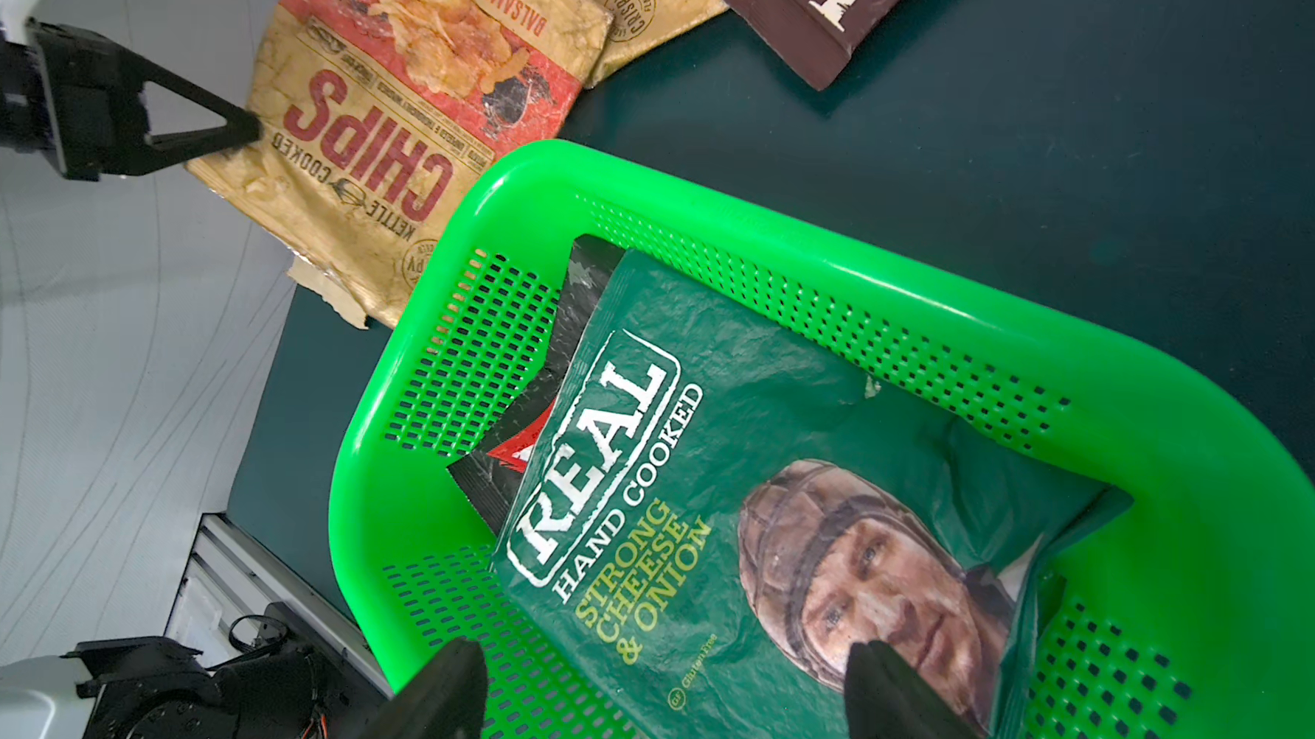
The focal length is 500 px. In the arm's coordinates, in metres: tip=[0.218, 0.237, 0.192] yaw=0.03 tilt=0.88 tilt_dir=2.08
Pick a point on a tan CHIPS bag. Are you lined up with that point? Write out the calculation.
Tan CHIPS bag: pixel (425, 62)
Where the gripper would land, going straight down: (809, 608)
Offset right in the image ≈ -0.241 m
Offset up in the image ≈ 0.338 m
Image right, in the arm's axes = (cos(yaw), sin(yaw)) = (cos(0.03), sin(0.03)) = (1.000, 0.030)
Image up, in the arm's axes = (-sin(yaw), cos(yaw)) = (-0.030, 1.000)
Move = offset right · image right + offset up · image up = -0.241 · (1.000, 0.030) + 0.338 · (-0.030, 1.000) = (-0.251, 0.331) m
New position = tip + move = (0.218, 0.237) + (-0.251, 0.331) = (-0.033, 0.568) m
Distance to move = √((-0.251)² + 0.331²) = 0.415 m
Lined up (within 0.02 m)? 0.415 ≥ 0.02, so no
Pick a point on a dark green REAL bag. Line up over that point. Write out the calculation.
Dark green REAL bag: pixel (760, 514)
Where the gripper would land, going straight down: (809, 608)
Offset right in the image ≈ -0.019 m
Offset up in the image ≈ 0.035 m
Image right, in the arm's axes = (cos(yaw), sin(yaw)) = (cos(0.03), sin(0.03)) = (1.000, 0.030)
Image up, in the arm's axes = (-sin(yaw), cos(yaw)) = (-0.030, 1.000)
Move = offset right · image right + offset up · image up = -0.019 · (1.000, 0.030) + 0.035 · (-0.030, 1.000) = (-0.020, 0.034) m
New position = tip + move = (0.218, 0.237) + (-0.020, 0.034) = (0.198, 0.271) m
Distance to move = √((-0.020)² + 0.034²) = 0.039 m
Lined up already (within 0.02 m)? 0.039 ≥ 0.02, so no
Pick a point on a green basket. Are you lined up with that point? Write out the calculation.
Green basket: pixel (1187, 707)
Where the gripper would land, going straight down: (809, 608)
Offset right in the image ≈ 0.101 m
Offset up in the image ≈ -0.015 m
Image right, in the arm's axes = (cos(yaw), sin(yaw)) = (cos(0.03), sin(0.03)) = (1.000, 0.030)
Image up, in the arm's axes = (-sin(yaw), cos(yaw)) = (-0.030, 1.000)
Move = offset right · image right + offset up · image up = 0.101 · (1.000, 0.030) + (-0.015) · (-0.030, 1.000) = (0.101, -0.012) m
New position = tip + move = (0.218, 0.237) + (0.101, -0.012) = (0.319, 0.225) m
Distance to move = √(0.101² + (-0.012)²) = 0.102 m
Lined up (within 0.02 m)? 0.102 ≥ 0.02, so no
